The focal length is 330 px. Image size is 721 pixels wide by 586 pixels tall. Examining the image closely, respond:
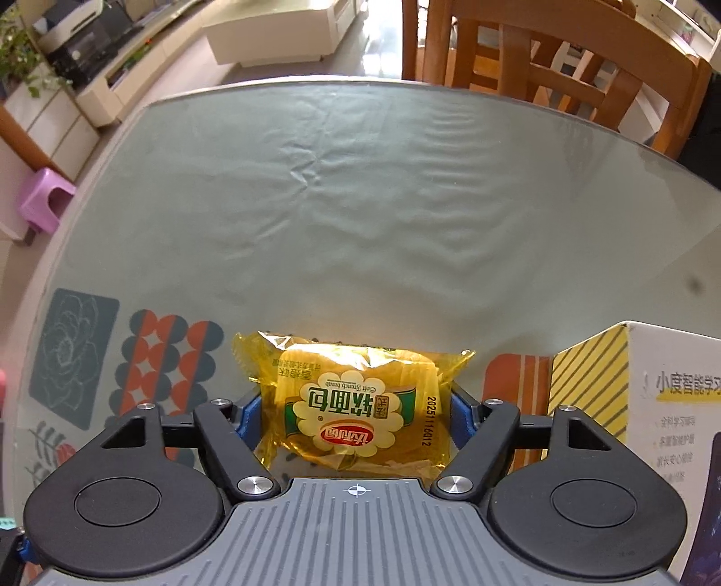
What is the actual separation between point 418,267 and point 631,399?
134mm

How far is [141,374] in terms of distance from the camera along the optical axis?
0.597ft

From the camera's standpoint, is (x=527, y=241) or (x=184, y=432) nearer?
(x=184, y=432)

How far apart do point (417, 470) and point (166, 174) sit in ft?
0.92

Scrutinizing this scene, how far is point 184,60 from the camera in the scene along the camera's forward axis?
65.26 inches

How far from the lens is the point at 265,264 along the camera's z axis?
0.656 ft

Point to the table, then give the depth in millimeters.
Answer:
[361,217], 207 millimeters

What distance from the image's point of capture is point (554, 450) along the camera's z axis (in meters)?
0.07

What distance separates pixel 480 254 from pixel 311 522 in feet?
0.59

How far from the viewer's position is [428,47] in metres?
0.32

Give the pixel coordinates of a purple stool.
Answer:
(45,203)

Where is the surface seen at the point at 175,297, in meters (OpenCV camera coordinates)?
(-0.117, -0.008, 0.198)

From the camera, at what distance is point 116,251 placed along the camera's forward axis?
0.707ft

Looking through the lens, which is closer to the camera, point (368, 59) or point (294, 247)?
point (294, 247)

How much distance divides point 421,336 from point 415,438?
7.4cm

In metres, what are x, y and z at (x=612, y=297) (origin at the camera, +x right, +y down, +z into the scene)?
(0.170, -0.007, 0.177)

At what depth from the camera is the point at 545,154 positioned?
21.9cm

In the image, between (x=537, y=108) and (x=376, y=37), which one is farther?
(x=376, y=37)

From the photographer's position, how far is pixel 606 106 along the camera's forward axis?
0.31m
